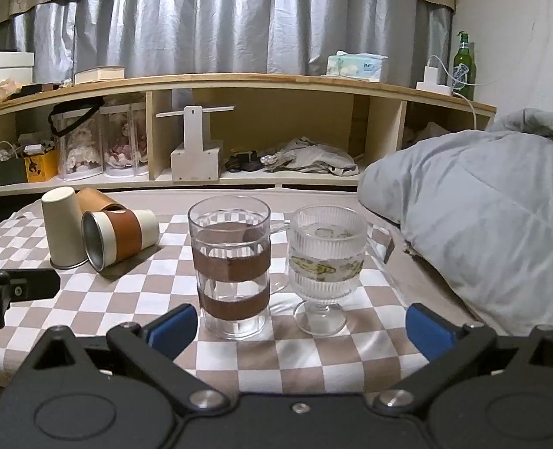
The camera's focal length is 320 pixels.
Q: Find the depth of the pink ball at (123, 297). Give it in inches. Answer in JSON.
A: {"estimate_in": null}
